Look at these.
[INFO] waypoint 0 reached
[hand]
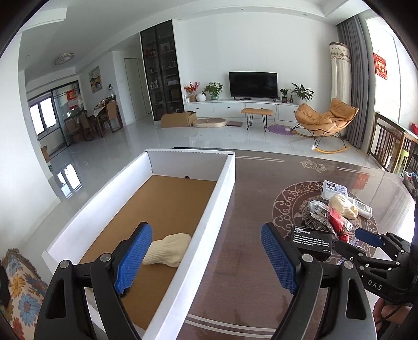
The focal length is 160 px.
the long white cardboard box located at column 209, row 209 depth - 30 cm.
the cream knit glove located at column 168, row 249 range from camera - 28 cm.
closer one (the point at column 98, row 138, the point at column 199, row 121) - The point at column 199, row 121.
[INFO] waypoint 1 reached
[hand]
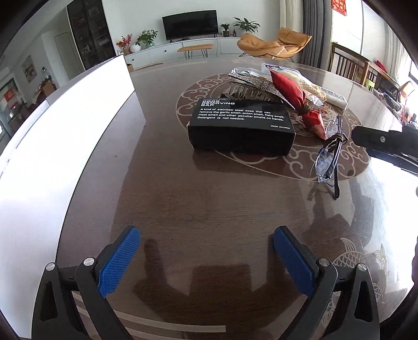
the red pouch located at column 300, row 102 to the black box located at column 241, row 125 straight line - 10 cm.
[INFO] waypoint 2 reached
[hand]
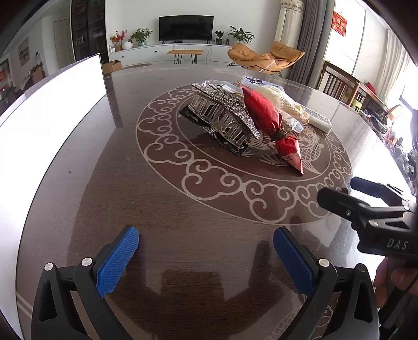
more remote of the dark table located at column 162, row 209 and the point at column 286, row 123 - The point at column 286, row 123.
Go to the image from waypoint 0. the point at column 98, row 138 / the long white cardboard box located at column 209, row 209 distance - 450 cm.
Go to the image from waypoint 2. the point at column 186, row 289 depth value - 9 cm.
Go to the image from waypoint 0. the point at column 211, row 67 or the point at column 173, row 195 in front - The point at column 173, row 195.
